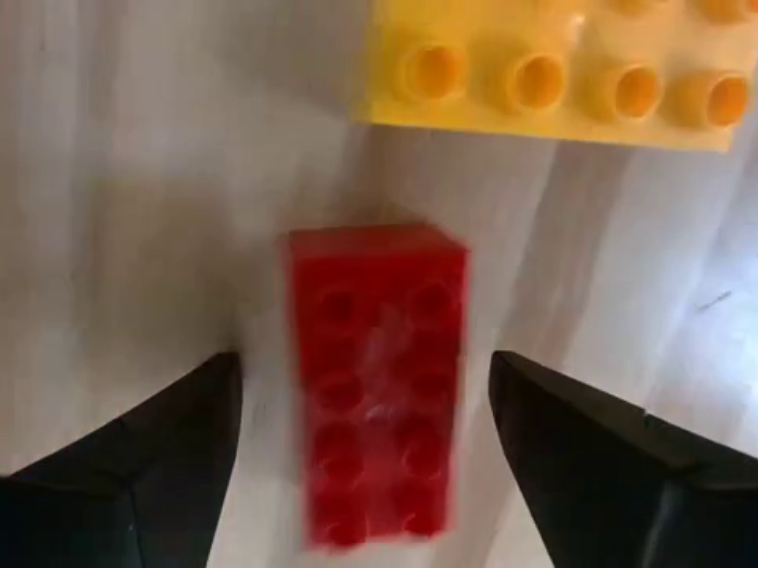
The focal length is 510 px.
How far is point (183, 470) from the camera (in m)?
0.073
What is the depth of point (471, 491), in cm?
13.4
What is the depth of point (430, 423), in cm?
9.8
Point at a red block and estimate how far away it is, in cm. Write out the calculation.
Position in the image: (376, 379)
Opposite edges: (300, 389), (459, 383)
Span in the image = sqrt((459 - 300)**2 + (389 - 383)**2) = 159 px
True span ~ 3.0 cm
Depth = focal length * true span / span in the image = 510 * 3.0 / 159 = 9.6 cm
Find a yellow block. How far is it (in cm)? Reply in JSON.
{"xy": [566, 68], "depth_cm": 7.5}
